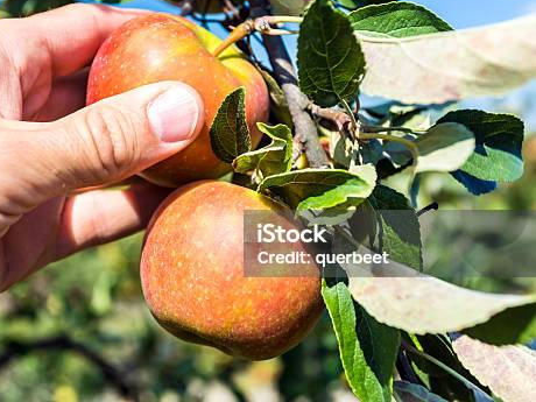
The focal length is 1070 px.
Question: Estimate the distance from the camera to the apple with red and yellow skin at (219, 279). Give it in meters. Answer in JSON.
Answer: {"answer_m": 0.409}

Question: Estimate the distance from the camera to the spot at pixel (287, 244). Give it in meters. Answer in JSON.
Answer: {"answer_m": 0.411}

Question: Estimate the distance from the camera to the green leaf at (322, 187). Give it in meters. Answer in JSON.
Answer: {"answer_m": 0.382}

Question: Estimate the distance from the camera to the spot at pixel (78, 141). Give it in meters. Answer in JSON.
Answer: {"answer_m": 0.428}

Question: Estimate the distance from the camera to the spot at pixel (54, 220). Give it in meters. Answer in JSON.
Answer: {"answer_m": 0.576}

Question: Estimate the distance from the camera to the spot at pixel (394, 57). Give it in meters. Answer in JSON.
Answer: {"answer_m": 0.381}

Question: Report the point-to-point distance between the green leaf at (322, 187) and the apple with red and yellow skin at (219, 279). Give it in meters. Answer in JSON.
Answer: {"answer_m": 0.057}

